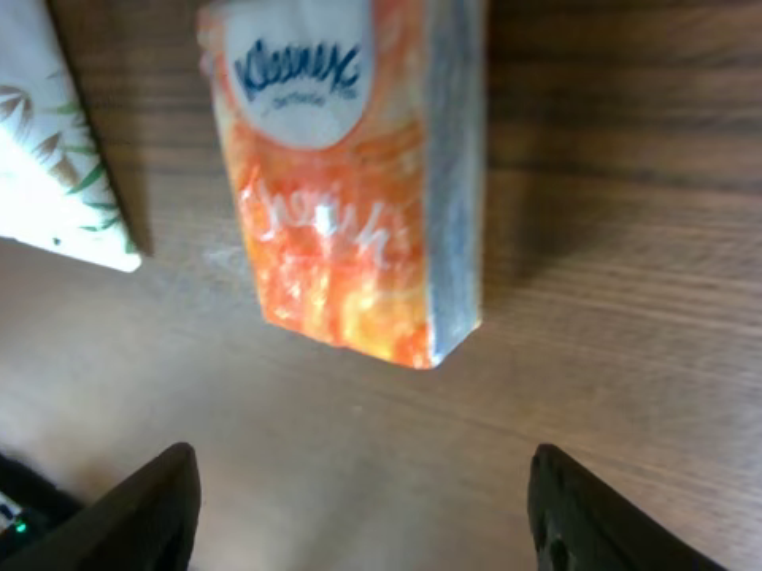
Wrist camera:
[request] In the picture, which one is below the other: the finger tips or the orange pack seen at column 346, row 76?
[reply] The finger tips.
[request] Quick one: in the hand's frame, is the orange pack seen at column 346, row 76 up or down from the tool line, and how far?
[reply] 6.7 cm up.
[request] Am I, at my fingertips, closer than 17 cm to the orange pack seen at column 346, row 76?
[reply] Yes.
